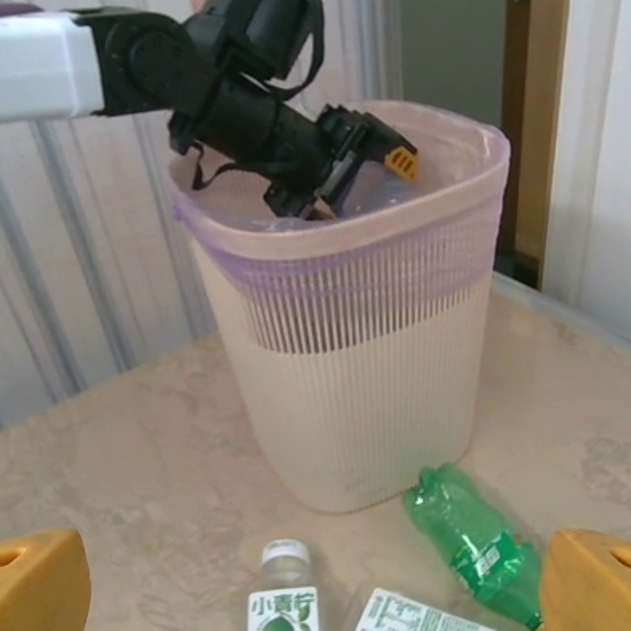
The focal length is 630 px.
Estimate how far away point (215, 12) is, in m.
0.414
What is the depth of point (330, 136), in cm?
48.2
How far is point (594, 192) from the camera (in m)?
0.795
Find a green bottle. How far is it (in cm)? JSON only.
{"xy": [476, 538], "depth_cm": 48.3}
